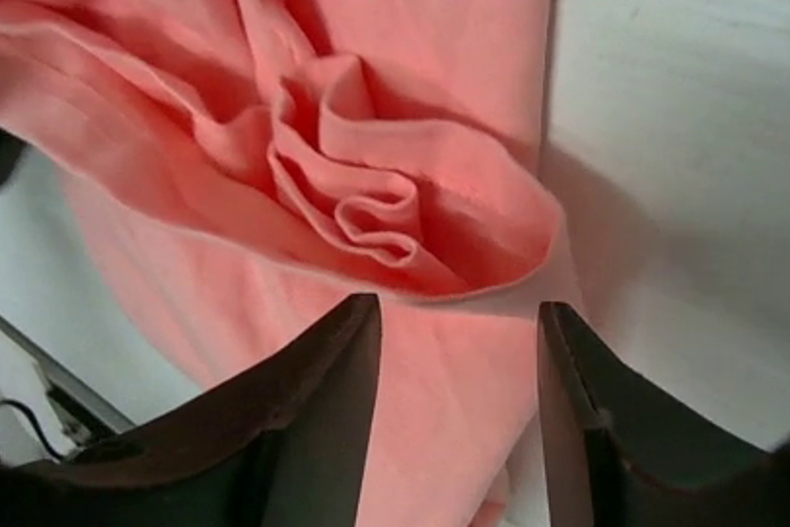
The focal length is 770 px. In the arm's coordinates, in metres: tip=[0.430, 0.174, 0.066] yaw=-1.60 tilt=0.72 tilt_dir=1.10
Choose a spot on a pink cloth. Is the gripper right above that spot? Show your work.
Pink cloth: at (261, 14)
Spot straight below the gripper: (555, 241)
Error right in the picture ≈ -0.088 m
Error up in the picture ≈ 0.034 m
Picture right, in the arm's axes = (cos(yaw), sin(yaw)) = (cos(-1.60), sin(-1.60)) = (-0.029, -1.000)
Picture up, in the arm's axes = (-sin(yaw), cos(yaw)) = (1.000, -0.029)
Move = error right × picture right + error up × picture up = -0.088 × (-0.029, -1.000) + 0.034 × (1.000, -0.029) = (0.037, 0.087) m
Goal = tip + move = (0.430, 0.174) + (0.037, 0.087) = (0.467, 0.261) m
Distance to move = √(0.037² + 0.087²) = 0.095 m
Lined up (within 0.02 m)? 0.095 ≥ 0.02, so no
